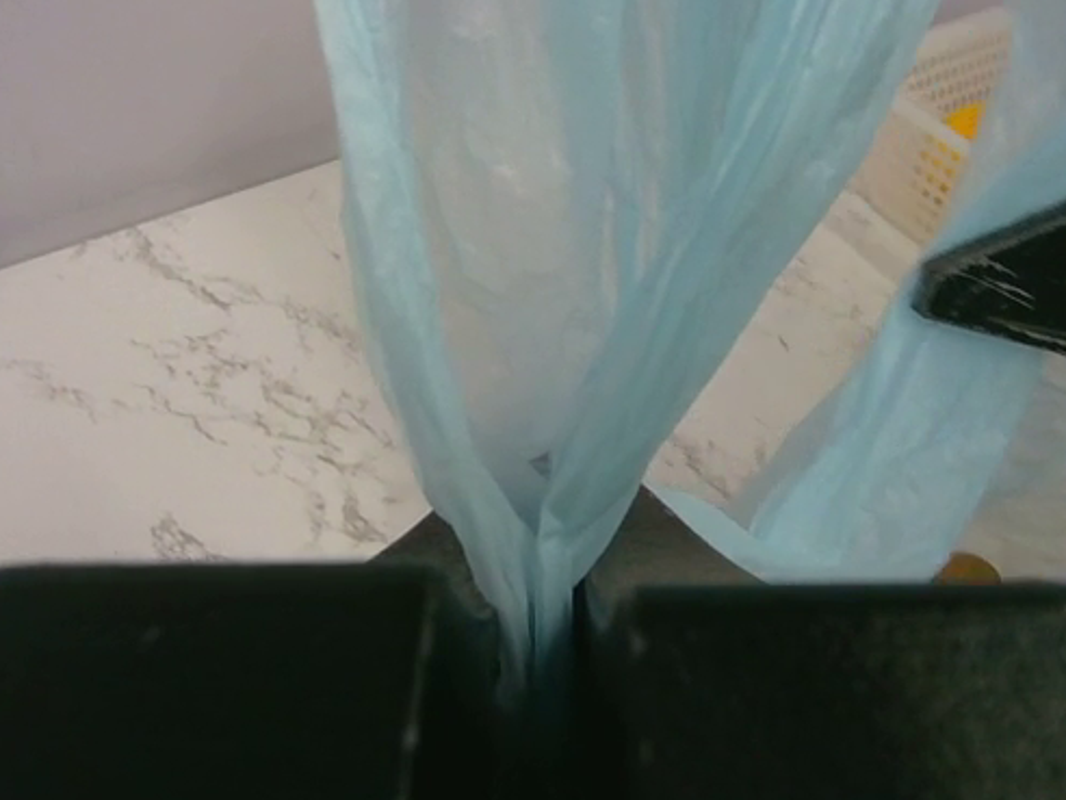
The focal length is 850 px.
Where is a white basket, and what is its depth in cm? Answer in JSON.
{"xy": [911, 172], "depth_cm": 56.6}
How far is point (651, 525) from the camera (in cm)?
9.2
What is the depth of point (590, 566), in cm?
8.0
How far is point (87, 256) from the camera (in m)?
0.534
